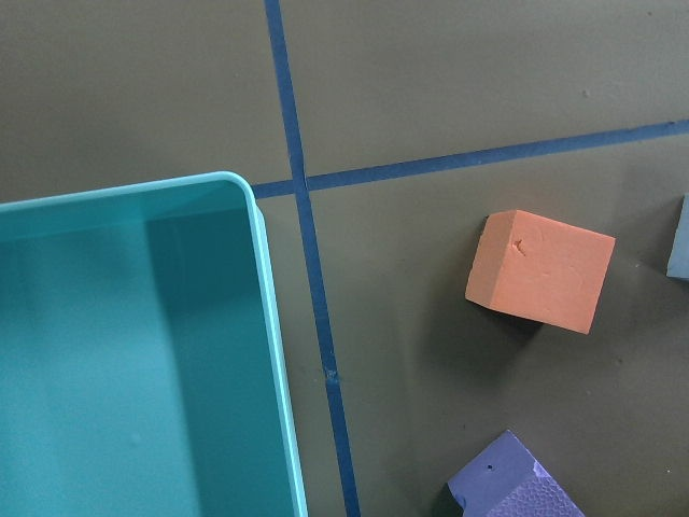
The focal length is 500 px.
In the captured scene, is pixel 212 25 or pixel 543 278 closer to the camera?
pixel 543 278

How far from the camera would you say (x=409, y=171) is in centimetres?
34.7

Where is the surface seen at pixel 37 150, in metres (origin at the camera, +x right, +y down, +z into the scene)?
(-0.207, -0.075, 0.336)

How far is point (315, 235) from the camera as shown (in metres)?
0.346

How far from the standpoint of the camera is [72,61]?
1.095 ft

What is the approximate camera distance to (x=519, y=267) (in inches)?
11.59

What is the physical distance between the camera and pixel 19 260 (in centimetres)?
33.9

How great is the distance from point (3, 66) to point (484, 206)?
339mm

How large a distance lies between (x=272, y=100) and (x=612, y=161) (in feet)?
0.788

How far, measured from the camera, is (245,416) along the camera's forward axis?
349 millimetres

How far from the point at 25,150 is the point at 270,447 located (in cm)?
26.3

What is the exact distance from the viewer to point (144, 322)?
343 mm

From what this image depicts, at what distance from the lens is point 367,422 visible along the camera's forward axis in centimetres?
35.5

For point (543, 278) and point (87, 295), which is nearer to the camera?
point (543, 278)

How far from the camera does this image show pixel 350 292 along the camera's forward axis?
13.75 inches

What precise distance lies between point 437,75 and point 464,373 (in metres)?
0.208

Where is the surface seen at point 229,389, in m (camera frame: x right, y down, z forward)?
(-0.080, 0.089, 0.348)

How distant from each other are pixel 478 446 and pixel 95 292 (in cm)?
28.9

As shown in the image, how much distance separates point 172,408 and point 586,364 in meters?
0.294

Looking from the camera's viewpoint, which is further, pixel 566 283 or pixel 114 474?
pixel 114 474

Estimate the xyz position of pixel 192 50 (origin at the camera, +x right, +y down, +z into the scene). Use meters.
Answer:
(-0.103, -0.142, 0.336)
